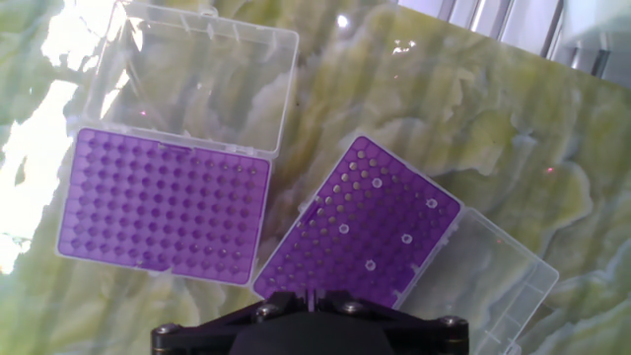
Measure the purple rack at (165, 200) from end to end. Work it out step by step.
Real size ≈ 11.8 cm
Endpoints: (69, 191), (260, 224)
Size in the image = √((260 − 69)² + (224 − 191)²) = 194 px
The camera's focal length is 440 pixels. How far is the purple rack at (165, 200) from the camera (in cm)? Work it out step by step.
Distance from the camera = focal length × real size / size in the image = 440 × 11.8 / 194 = 26.8 cm
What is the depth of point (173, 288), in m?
0.32
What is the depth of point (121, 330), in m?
0.32
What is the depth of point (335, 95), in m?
0.32
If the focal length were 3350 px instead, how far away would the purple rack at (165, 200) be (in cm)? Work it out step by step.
Distance from the camera = focal length × real size / size in the image = 3350 × 11.8 / 194 = 203.8 cm
